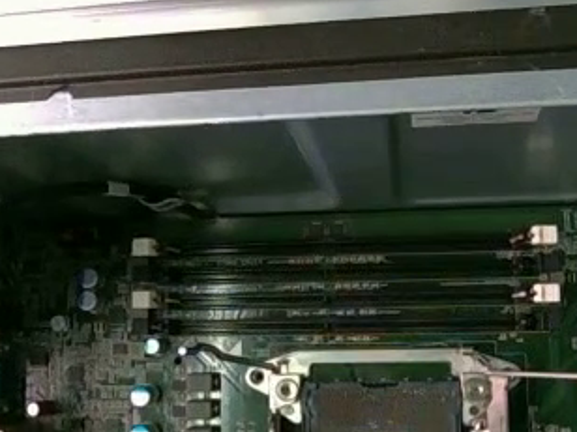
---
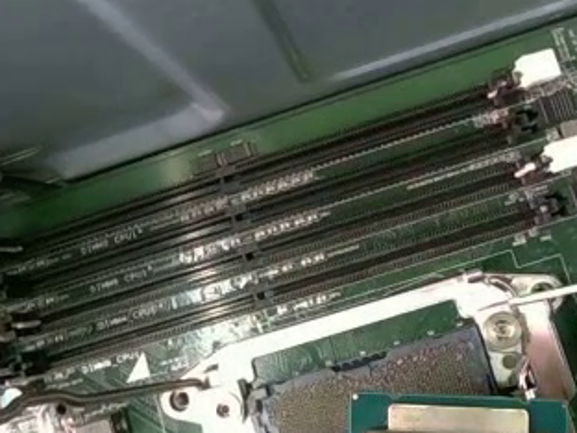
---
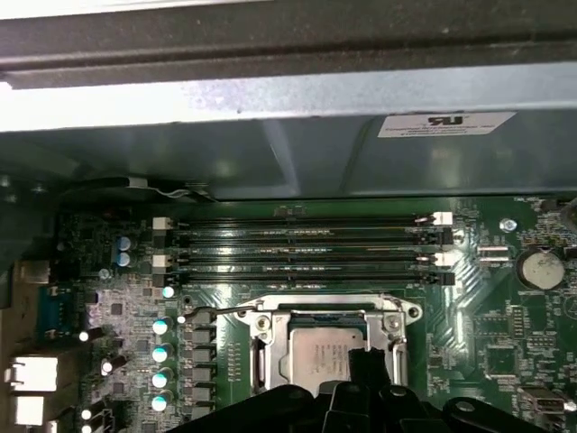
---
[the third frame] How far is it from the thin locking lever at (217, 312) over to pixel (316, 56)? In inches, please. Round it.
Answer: 7 inches or so.
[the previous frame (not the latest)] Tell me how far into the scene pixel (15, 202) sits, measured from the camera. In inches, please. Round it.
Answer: The camera is 8 inches from pixel (15, 202).
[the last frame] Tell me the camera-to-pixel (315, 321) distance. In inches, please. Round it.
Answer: 8 inches, roughly.
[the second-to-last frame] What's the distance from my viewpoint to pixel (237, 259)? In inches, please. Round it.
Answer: Its depth is about 7 inches.
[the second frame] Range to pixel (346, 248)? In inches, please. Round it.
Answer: Close to 7 inches.
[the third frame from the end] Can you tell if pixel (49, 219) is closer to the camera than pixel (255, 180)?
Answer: no
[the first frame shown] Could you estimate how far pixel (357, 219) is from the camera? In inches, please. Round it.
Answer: Pixel (357, 219) sits about 11 inches away.
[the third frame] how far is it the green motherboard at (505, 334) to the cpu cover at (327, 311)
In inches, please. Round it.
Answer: Roughly 4 inches in a straight line.
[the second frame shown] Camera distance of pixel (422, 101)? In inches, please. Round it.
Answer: That's 7 inches.
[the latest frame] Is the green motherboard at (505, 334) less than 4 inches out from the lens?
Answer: no
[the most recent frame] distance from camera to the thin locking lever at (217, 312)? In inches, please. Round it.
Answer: About 8 inches from the camera.
